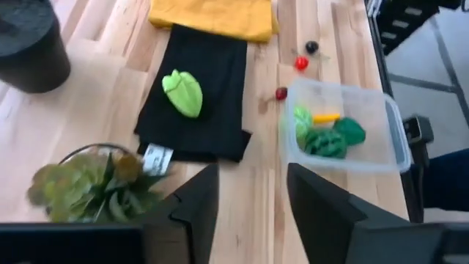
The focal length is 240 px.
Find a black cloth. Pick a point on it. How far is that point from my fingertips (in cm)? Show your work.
Where the fingertips would meet: pixel (258, 175), depth ≈ 11.0 cm
Black cloth: pixel (207, 138), depth ≈ 35.3 cm
Forward = object depth - fingertip depth = 35.3 - 11.0 = 24.3 cm
Right of the fingertips ≈ -5.2 cm
Down from the fingertips ≈ -1.3 cm
Total distance = sqrt(forward^2 + right^2 + down^2) = sqrt(24.3^2 + (-5.2)^2 + (-1.3)^2) = 24.9 cm
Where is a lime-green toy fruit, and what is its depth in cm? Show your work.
Location: (181, 86)
Edge pixels: (171, 74), (199, 113)
Apparent span = sqrt((199 - 171)^2 + (113 - 74)^2) = 48 px
Physical span ≈ 7.2 cm
Distance = focal length * physical span / apparent span = 240 * 7.2 / 48 = 36.0 cm
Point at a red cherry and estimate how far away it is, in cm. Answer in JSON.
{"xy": [302, 61], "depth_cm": 44.3}
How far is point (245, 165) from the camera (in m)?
0.363
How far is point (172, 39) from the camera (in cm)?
41.5
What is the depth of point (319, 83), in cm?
34.0
